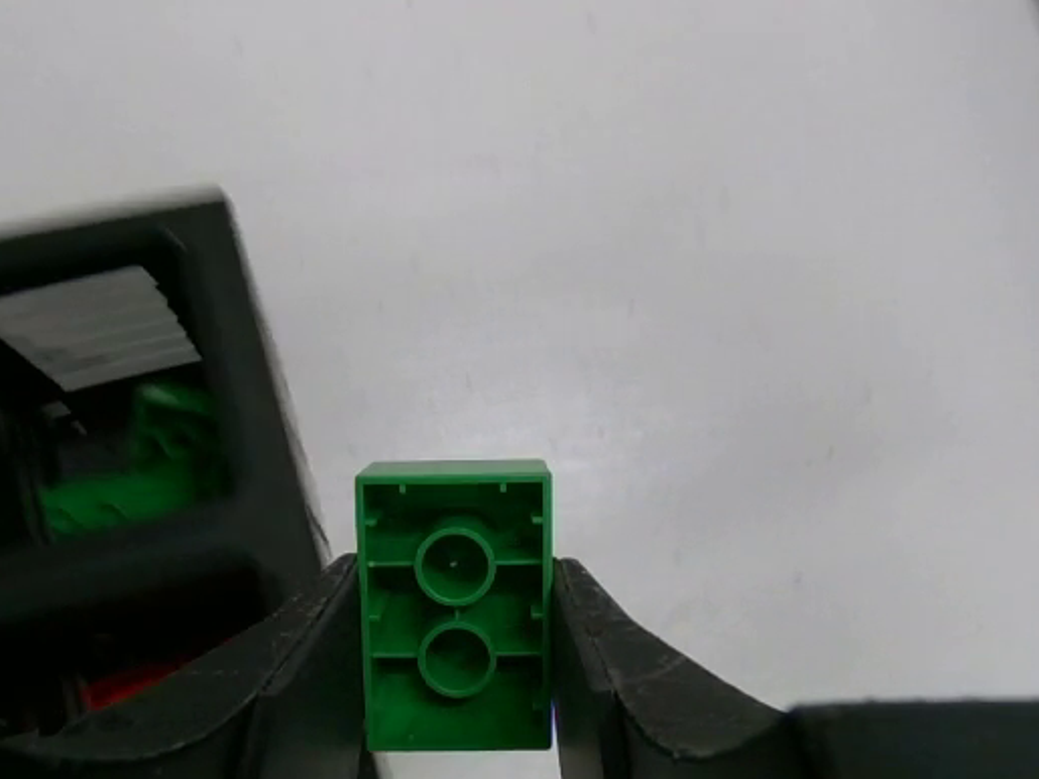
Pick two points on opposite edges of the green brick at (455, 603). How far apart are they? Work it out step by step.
Real span ≈ 4.9 cm
Endpoints: (453, 463), (458, 750)
Span in the image = √((458 − 453)² + (750 − 463)²) = 287 px
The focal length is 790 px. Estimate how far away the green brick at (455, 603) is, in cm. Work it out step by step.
Distance from the camera = focal length × real span / span in the image = 790 × 4.9 / 287 = 13.5 cm
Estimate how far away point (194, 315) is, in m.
0.209
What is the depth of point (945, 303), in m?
0.389
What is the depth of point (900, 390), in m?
0.376
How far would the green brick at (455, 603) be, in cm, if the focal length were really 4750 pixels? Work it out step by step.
Distance from the camera = focal length × real span / span in the image = 4750 × 4.9 / 287 = 81.1 cm
